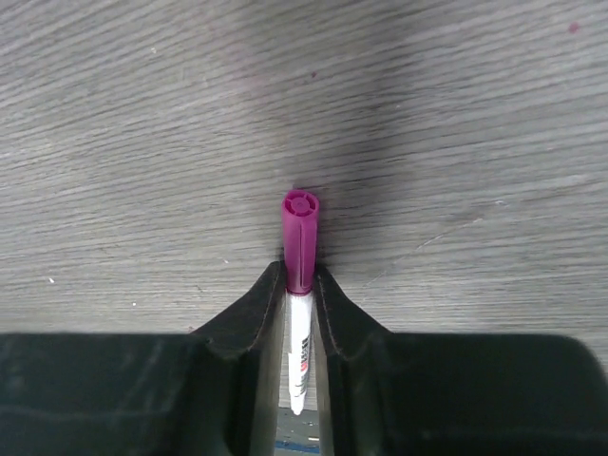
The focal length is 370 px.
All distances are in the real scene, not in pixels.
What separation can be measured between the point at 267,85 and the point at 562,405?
9.7 centimetres

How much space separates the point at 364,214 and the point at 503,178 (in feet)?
0.140

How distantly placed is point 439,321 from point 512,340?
0.127m

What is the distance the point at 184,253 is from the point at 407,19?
12.2 centimetres

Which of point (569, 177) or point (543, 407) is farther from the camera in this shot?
point (569, 177)

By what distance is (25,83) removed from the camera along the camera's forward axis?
12.2cm

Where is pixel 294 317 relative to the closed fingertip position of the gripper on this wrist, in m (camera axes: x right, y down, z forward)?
(-0.002, 0.019, 0.003)

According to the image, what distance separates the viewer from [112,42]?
10.6 centimetres

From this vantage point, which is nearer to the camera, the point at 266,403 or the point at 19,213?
the point at 266,403

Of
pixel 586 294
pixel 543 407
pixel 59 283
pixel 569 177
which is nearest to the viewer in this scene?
pixel 543 407

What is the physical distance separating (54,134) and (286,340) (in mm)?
134

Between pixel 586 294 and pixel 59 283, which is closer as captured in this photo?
pixel 586 294

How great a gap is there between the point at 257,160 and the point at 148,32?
4.7cm

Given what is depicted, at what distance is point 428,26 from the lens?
0.086m

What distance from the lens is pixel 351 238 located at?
0.440ft

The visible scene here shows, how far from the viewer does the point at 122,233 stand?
6.39 inches

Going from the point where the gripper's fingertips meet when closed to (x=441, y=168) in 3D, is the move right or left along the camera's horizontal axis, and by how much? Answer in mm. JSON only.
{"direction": "right", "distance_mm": 43}

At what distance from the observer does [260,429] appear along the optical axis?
72mm

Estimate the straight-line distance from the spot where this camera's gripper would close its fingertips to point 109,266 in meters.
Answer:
0.099

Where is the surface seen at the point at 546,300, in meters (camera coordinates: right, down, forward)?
(0.087, 0.026, 0.132)

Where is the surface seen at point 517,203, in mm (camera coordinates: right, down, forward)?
(63, -7, 110)

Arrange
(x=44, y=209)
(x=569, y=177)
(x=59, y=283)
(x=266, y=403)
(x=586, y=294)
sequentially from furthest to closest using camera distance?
(x=59, y=283) > (x=44, y=209) > (x=586, y=294) > (x=569, y=177) > (x=266, y=403)

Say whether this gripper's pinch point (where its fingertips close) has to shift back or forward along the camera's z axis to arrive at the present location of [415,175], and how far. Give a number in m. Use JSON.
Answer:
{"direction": "back", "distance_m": 0.038}

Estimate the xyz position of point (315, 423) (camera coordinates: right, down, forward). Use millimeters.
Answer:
(7, 131, 247)

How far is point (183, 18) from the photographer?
0.097 meters

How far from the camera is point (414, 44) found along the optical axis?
3.51 inches

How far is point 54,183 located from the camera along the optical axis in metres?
0.151
